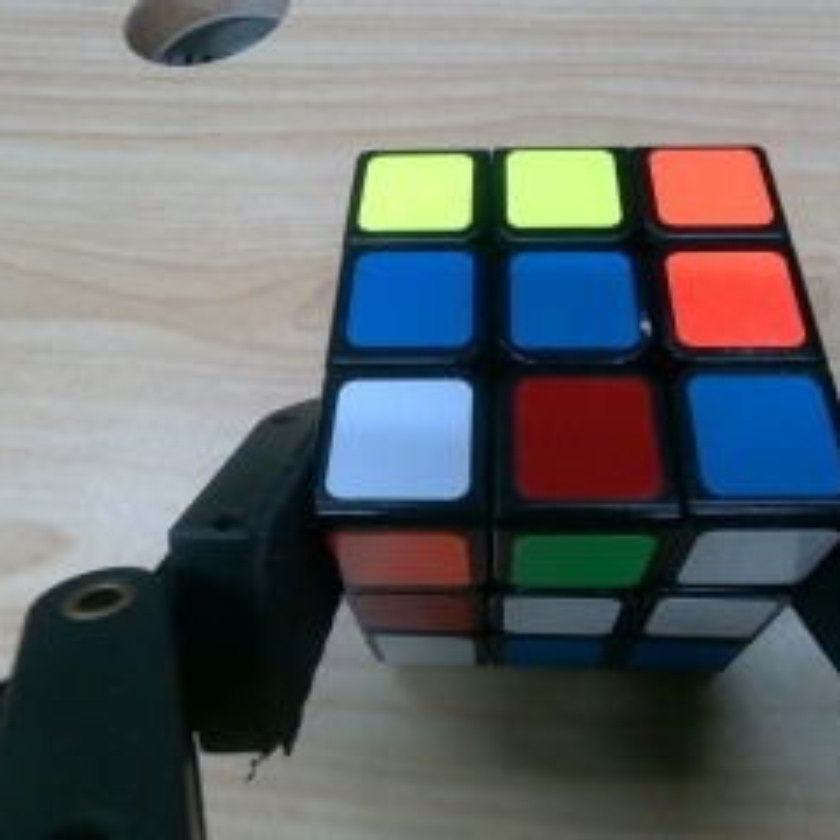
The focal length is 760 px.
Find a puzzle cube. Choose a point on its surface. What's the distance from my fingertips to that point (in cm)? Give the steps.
Where the fingertips would meet: pixel (545, 463), depth ≈ 11.2 cm
Puzzle cube: pixel (582, 323), depth ≈ 7.9 cm
Forward = object depth − fingertip depth = 7.9 − 11.2 = -3.3 cm
Right of the fingertips ≈ 0.1 cm
Down from the fingertips ≈ -1.6 cm
Distance = √(forward² + right² + down²) = √((-3.3)² + 0.1² + (-1.6)²) = 3.7 cm
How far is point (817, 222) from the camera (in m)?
0.165
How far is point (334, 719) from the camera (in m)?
0.123
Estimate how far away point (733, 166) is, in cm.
9.0
